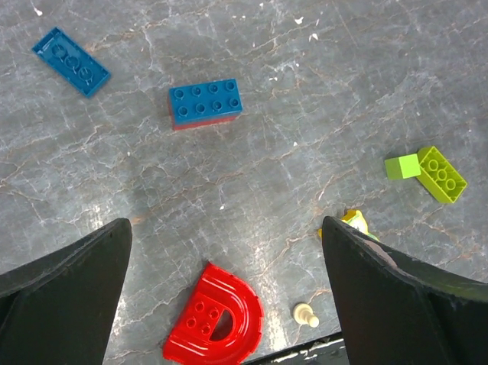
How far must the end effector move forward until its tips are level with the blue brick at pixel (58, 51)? 8.1 inches.
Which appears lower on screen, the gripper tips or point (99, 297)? Point (99, 297).
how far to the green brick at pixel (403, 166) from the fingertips Roughly 11.4 inches.
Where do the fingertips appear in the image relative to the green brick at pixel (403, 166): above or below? Below.
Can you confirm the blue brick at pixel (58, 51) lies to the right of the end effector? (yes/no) No
